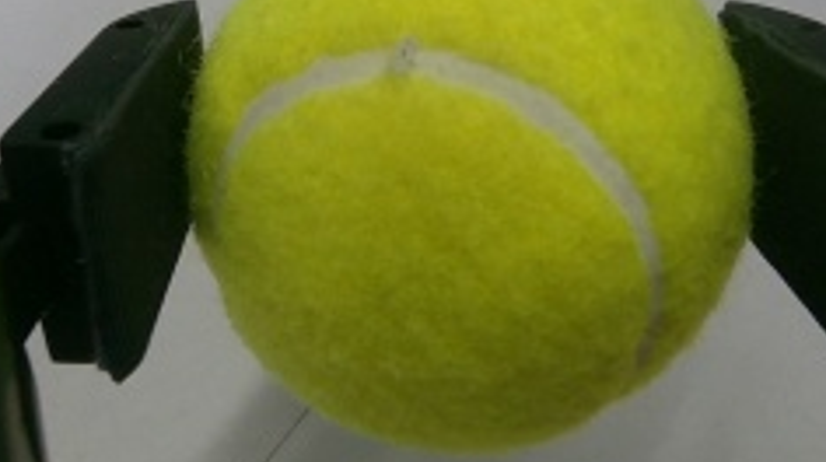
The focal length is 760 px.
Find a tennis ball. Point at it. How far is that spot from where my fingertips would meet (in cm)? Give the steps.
Where the fingertips would meet: at (442, 86), depth ≈ 10.8 cm
Tennis ball: at (467, 134), depth ≈ 7.5 cm
Ahead = object depth - fingertip depth = 7.5 - 10.8 = -3.3 cm
Right of the fingertips ≈ 0.1 cm
Down from the fingertips ≈ 0.6 cm
Total distance = √(ahead² + right² + down²) = √((-3.3)² + 0.1² + 0.6²) = 3.4 cm
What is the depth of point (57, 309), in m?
0.080
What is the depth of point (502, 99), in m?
0.075
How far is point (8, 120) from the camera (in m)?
0.173
